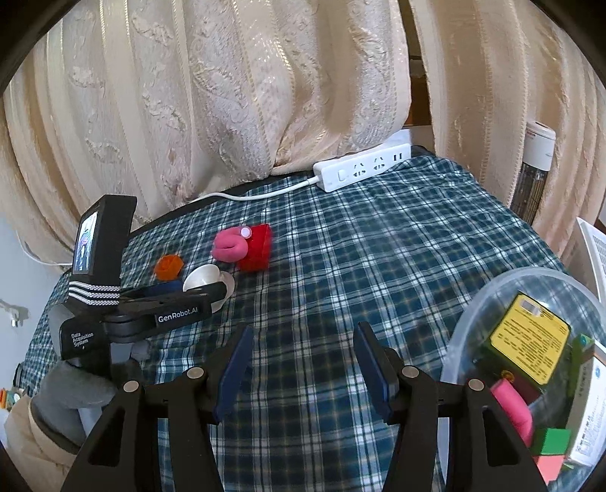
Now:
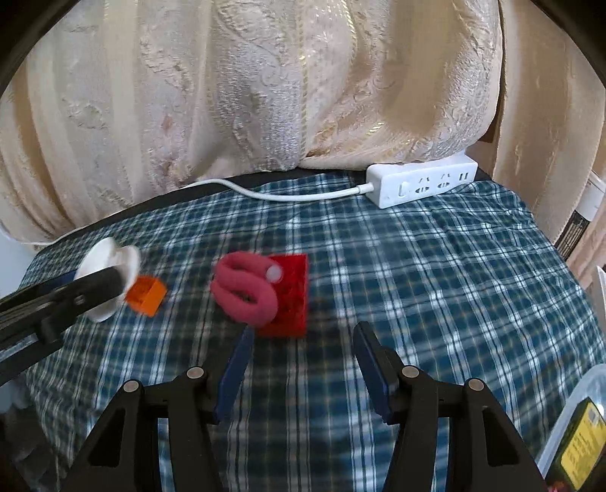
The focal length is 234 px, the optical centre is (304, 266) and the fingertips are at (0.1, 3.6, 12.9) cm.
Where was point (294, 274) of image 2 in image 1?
[260, 232]
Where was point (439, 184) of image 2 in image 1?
[374, 166]
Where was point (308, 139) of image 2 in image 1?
[272, 154]
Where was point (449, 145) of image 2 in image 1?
[369, 135]
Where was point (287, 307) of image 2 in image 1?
[255, 249]
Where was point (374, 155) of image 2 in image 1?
[317, 156]
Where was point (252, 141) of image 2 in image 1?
[234, 161]
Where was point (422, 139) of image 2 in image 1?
[344, 137]
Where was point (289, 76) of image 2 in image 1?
[249, 114]
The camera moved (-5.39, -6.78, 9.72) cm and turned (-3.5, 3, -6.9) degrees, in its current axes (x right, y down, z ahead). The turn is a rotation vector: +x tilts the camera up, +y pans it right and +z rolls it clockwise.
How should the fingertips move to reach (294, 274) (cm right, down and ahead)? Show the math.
Match in image 1: (260, 232)
Lens distortion: small
With the camera's turn undone = (260, 232) rotated by (3.5, -3, 6.9) degrees = (252, 211)
Shift in y = 211 - 274 = -63 px
Pixels from centre = 211 - 266 = -55 px
Depth = (focal length * move down - pixels from centre * move ahead) / shift = (234 * (-6.78) - (-55) * 9.72) / (-63) = (-1586.52 - (-534.6)) / (-63) = -1051.92 / (-63) = 16.7 cm
Right of the camera = (x - centre x) * depth / focal length = (294 - 304) * 16.7 / 234 = -0.7 cm
Down from the camera = (y - centre y) * depth / focal length = (274 - 266) * 16.7 / 234 = 0.6 cm
Offset = (right, down, depth) - fingertips = (-0.7, 0.6, 16.7) - (0.1, 3.6, 12.9) = (-0.8, -3.0, 3.8) cm
Between the fingers? no
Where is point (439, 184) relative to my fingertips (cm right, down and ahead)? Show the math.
Match in image 1: (374, 166)
Lens distortion: too large to triangulate
Estimated depth ~ 25.1 cm
Right of the camera ~ 17.3 cm
Down from the camera ~ -10.6 cm
Offset = (right, down, depth) - fingertips = (17.3, -10.6, 25.1) - (0.1, 3.6, 12.9) = (17.2, -14.2, 12.2) cm
Between the fingers? no
